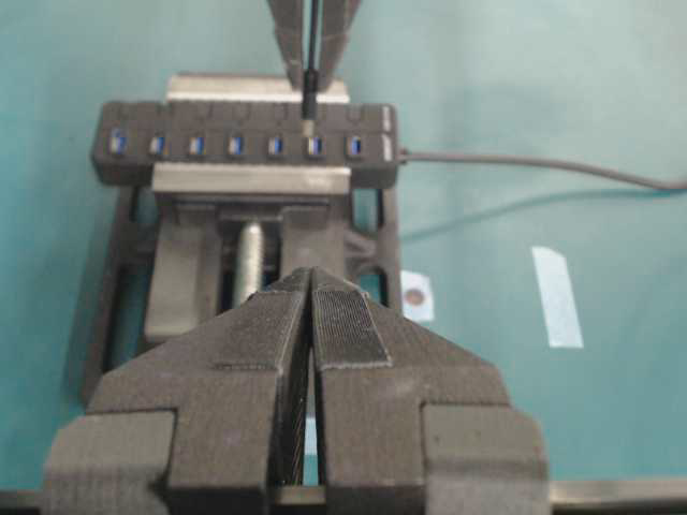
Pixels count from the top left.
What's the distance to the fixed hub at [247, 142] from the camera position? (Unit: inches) 13.1 inches.
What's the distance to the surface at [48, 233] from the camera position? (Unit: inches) 14.8 inches.
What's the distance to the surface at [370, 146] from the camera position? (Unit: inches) 13.2 inches.
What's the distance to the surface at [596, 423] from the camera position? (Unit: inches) 13.0 inches.
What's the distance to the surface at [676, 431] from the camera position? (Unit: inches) 12.9 inches.
